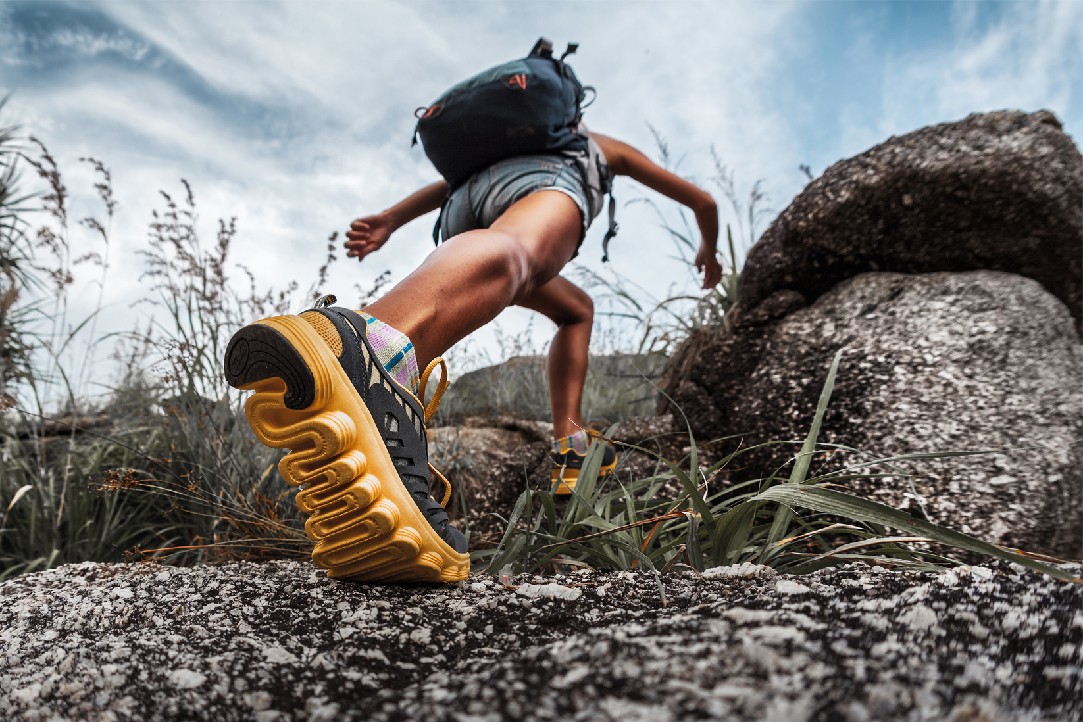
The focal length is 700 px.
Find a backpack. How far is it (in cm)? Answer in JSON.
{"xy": [506, 118], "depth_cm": 170.4}
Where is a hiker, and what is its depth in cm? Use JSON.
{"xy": [433, 308], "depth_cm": 117.7}
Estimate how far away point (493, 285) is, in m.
1.259
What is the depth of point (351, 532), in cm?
101.2
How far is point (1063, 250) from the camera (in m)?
2.247
